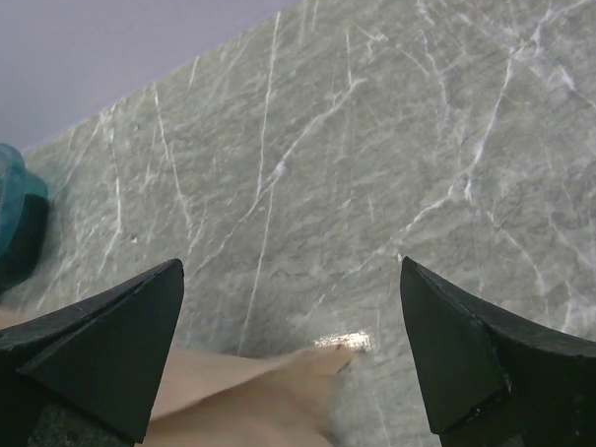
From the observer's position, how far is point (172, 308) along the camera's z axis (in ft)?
0.45

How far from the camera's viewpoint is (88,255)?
0.57 meters

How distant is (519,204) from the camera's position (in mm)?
344

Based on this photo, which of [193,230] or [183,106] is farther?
[183,106]

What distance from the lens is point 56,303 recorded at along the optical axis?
563 millimetres

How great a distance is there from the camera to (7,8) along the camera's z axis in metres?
0.52

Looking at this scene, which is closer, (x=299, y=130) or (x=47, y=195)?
(x=299, y=130)

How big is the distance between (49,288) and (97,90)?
33.7 cm

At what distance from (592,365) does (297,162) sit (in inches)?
16.86

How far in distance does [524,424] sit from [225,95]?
1.849 ft

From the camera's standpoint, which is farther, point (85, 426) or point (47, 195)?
point (47, 195)

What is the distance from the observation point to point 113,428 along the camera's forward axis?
0.10 metres

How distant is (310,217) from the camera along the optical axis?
0.43 metres

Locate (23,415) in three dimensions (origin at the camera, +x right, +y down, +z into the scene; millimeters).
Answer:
(-47, 33, 67)

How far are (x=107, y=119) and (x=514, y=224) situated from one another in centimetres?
64.6

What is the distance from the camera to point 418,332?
0.12m

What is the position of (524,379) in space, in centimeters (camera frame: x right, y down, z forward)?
(3.8, 2.6, 6.4)

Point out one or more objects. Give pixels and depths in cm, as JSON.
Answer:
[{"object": "shirt", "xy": [236, 401], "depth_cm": 35.1}]
